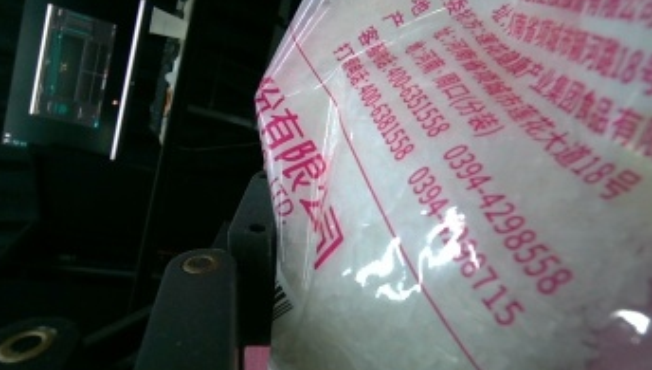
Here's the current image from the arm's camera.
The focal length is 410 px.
foreground pick, the spot at x=35, y=23 vs the bag at pixel x=499, y=209 = The bag at pixel x=499, y=209
distance camera to the spot at x=529, y=249 = 6.2 centimetres
more distant: the spot at x=383, y=95 or the spot at x=615, y=236 = The spot at x=383, y=95
depth of the spot at x=235, y=105 = 166.4 centimetres
the spot at x=488, y=101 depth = 7.9 centimetres
range the bag at pixel x=499, y=209 to the spot at x=235, y=105 = 167.5 centimetres
3D distance between the spot at x=35, y=23 and the spot at x=385, y=67 = 168.5 centimetres
range to the spot at x=385, y=67 = 9.5 centimetres
